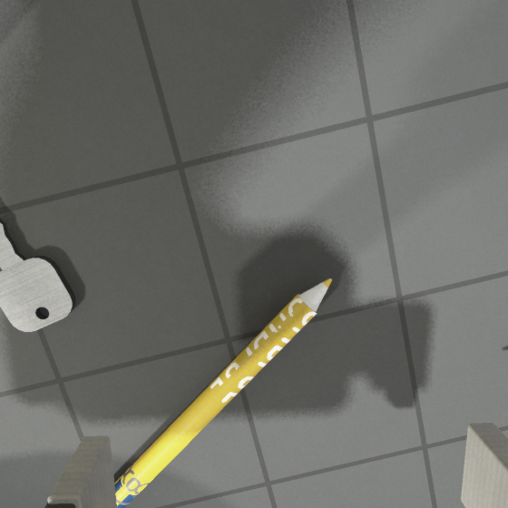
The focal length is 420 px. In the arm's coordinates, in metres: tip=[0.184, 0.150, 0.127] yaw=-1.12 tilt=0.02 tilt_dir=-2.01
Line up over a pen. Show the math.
Pen: pixel (219, 393)
Spot straight below the gripper: (278, 396)
Gap right in the image ≈ -0.019 m
Gap up in the image ≈ 0.007 m
Image right, in the arm's axes = (cos(yaw), sin(yaw)) = (cos(-1.12), sin(-1.12)) = (0.436, -0.900)
Image up, in the arm's axes = (-sin(yaw), cos(yaw)) = (0.900, 0.436)
Move = gap right * image right + gap up * image up = -0.019 * (0.436, -0.900) + 0.007 * (0.900, 0.436) = (-0.002, 0.020) m
New position = tip + move = (0.184, 0.150) + (-0.002, 0.020) = (0.182, 0.170) m
Distance to move = sqrt((-0.002)^2 + 0.020^2) = 0.02010 m
Lined up to begin with (within 0.02 m)? 0.02010 >= 0.02, so no
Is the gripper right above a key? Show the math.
Key: pixel (31, 288)
Spot straight below the gripper: (278, 396)
Gap right in the image ≈ -0.073 m
Gap up in the image ≈ 0.041 m
Image right, in the arm's axes = (cos(yaw), sin(yaw)) = (cos(-1.12), sin(-1.12)) = (0.436, -0.900)
Image up, in the arm's axes = (-sin(yaw), cos(yaw)) = (0.900, 0.436)
Move = gap right * image right + gap up * image up = -0.073 * (0.436, -0.900) + 0.041 * (0.900, 0.436) = (0.005, 0.084) m
New position = tip + move = (0.184, 0.150) + (0.005, 0.084) = (0.189, 0.234) m
Distance to move = sqrt(0.005^2 + 0.084^2) = 0.084 m
Lined up (within 0.02 m)? 0.084 >= 0.02, so no
